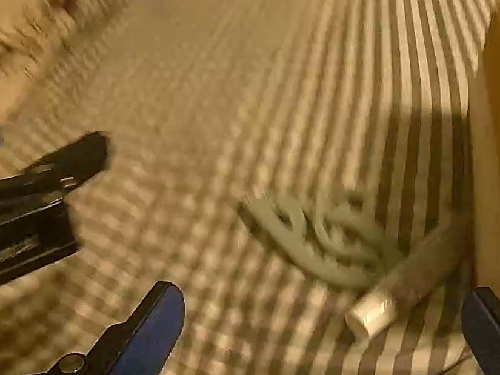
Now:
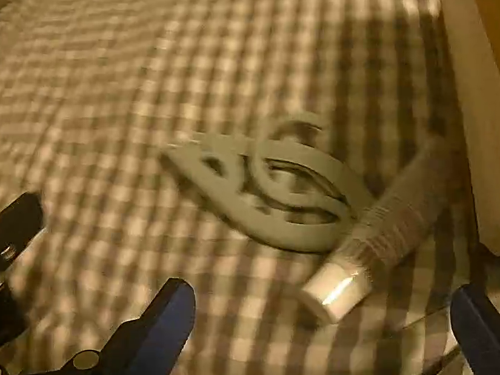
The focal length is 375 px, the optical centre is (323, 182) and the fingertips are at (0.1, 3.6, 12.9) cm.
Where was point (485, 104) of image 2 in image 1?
[489, 192]
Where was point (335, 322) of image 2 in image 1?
[368, 338]
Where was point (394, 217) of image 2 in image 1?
[416, 269]
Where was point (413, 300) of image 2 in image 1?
[425, 329]
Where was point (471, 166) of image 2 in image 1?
[475, 235]
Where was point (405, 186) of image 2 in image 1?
[427, 248]
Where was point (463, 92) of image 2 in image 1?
[476, 178]
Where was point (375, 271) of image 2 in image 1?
[400, 304]
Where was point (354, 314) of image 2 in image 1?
[382, 334]
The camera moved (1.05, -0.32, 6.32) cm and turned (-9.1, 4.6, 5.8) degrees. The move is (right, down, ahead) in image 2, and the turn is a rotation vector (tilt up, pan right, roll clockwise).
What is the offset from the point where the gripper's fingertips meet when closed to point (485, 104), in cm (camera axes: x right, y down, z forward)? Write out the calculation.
Same point in image 1: (489, 192)
Lens distortion: large, but it has little effect on this depth
Corrected for the turn = (489, 192) rotated by (9.1, -4.6, -5.8) degrees = (453, 118)
Disparity in x = 453 - 485 = -32 px
Pixels from centre = 453 - 323 = 130 px
Depth = (focal length * move right - pixels from centre * move ahead) / disparity = (375 * 1.05 - 130 * 6.32) / (-32) = (393.75 - 821.6) / (-32) = -427.85 / (-32) = 13.4 cm
Right of the camera ~ 6.3 cm
Down from the camera ~ -3.1 cm
Offset = (right, down, depth) - fingertips = (6.3, -3.1, 13.4) - (0.1, 3.6, 12.9) = (6.2, -6.7, 0.5) cm
Between the fingers? no
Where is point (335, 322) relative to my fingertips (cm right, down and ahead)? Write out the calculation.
Same point in image 1: (368, 338)
Lens distortion: too large to triangulate
Depth ~ 13.8 cm
Right of the camera ~ 0.5 cm
Down from the camera ~ 5.4 cm
Offset = (right, down, depth) - fingertips = (0.5, 5.4, 13.8) - (0.1, 3.6, 12.9) = (0.4, 1.8, 0.9) cm
Between the fingers? no
